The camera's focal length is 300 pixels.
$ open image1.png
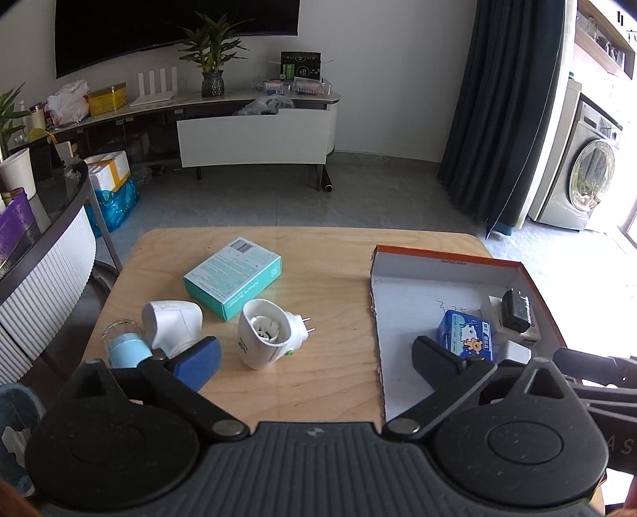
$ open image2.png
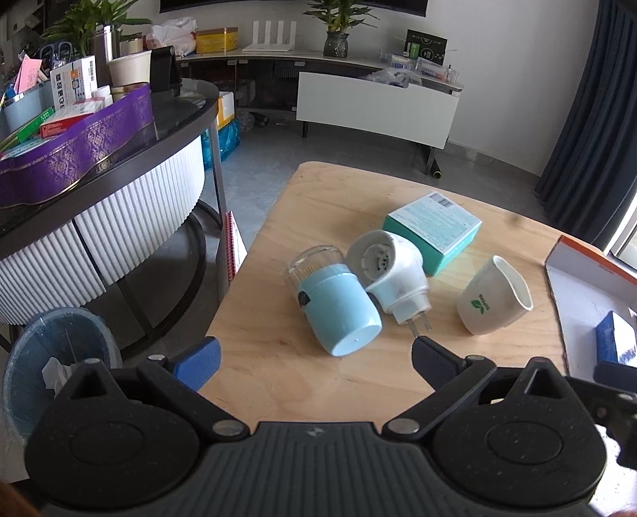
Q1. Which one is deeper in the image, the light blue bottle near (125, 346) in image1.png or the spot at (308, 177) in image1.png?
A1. the spot at (308, 177) in image1.png

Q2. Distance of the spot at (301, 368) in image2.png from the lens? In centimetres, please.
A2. approximately 19.7 cm

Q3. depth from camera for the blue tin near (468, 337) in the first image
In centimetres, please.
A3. approximately 27.5 cm

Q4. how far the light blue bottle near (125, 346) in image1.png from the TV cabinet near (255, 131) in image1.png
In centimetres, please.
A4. approximately 99.8 cm

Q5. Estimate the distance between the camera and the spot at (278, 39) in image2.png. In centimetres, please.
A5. approximately 111.3 cm

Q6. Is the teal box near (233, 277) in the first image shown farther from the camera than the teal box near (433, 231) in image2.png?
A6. yes

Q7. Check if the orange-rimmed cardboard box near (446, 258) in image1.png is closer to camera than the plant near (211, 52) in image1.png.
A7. yes

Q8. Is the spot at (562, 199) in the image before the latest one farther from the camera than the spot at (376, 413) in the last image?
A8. yes

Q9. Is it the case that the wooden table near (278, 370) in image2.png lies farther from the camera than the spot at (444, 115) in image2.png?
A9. no

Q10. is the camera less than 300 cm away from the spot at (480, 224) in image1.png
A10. yes

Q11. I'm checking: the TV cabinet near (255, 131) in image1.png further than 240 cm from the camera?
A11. no

